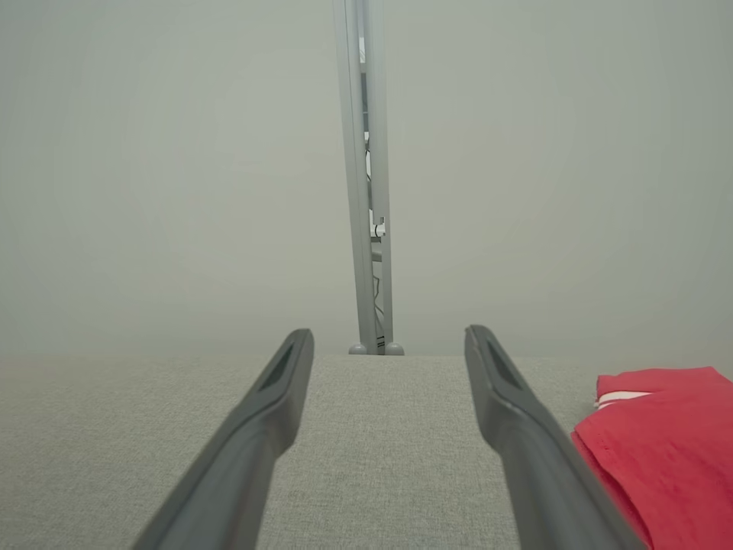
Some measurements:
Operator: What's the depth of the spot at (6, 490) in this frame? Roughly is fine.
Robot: Somewhere near 30 centimetres.
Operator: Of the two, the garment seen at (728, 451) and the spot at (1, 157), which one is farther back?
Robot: The spot at (1, 157), by depth.
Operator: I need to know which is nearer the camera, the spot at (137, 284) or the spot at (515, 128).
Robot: The spot at (515, 128) is closest.
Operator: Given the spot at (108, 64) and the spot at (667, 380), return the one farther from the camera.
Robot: The spot at (108, 64) lies farther out.
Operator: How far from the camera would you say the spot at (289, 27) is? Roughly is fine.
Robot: Its depth is about 58 centimetres.
